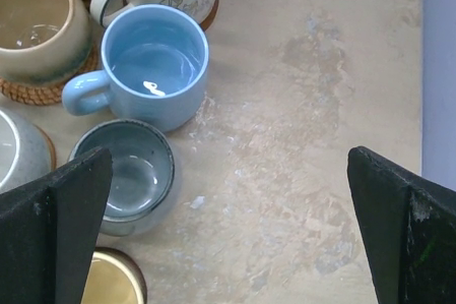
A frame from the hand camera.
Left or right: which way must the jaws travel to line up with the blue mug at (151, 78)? Left.
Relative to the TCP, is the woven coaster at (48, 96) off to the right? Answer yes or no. No.
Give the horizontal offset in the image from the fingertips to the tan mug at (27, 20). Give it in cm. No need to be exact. Left: 20 cm.
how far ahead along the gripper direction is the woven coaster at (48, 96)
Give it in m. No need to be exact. Around 0.18 m.
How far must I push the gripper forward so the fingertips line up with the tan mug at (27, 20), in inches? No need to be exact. Around 9 in.
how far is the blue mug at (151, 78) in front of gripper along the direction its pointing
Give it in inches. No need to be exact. Around 8 in.
